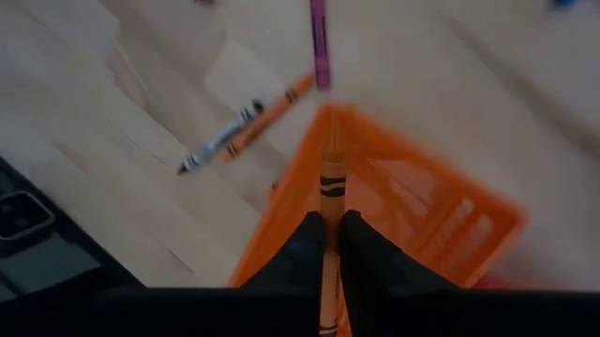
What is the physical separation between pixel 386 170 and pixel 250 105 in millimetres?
105

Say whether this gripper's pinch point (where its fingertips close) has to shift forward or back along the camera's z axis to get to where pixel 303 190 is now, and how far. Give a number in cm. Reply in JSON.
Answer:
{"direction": "forward", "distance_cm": 9.5}

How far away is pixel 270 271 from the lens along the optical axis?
6.4cm

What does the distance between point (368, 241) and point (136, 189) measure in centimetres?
24.9

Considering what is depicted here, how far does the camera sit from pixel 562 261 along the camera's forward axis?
0.629ft

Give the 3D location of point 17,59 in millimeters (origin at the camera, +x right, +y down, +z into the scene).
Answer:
(-250, -97, 266)

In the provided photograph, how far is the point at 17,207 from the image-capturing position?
0.903 feet

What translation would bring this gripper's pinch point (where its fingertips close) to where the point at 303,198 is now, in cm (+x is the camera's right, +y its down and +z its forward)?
(-1.0, 0.1, 10.2)

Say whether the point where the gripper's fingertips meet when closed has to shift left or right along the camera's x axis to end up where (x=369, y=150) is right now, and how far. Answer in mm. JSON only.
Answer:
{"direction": "right", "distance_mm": 34}

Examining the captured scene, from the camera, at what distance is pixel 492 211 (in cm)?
19.1

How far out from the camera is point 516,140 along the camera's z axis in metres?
0.181

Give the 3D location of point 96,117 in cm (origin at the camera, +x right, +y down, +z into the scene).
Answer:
(-17.7, -4.5, 26.0)

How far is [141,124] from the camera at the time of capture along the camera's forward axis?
24.9cm

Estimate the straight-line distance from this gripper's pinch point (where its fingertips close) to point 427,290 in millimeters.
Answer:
54

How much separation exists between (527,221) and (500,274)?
0.041 meters

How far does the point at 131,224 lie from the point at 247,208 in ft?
0.397

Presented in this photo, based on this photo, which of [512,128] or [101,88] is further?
[101,88]

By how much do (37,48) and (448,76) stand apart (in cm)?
32.5

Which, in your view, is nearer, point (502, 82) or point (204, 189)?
point (502, 82)

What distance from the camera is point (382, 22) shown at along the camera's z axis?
0.604 feet

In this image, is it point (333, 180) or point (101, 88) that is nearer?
point (333, 180)

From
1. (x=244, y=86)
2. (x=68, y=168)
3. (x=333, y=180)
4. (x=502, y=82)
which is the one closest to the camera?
(x=333, y=180)

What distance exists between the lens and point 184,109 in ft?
0.771

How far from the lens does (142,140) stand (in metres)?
0.253

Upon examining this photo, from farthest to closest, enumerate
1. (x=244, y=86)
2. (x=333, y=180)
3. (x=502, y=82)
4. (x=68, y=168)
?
(x=68, y=168) → (x=244, y=86) → (x=502, y=82) → (x=333, y=180)

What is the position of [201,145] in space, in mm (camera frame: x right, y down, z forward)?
(-79, -19, 240)
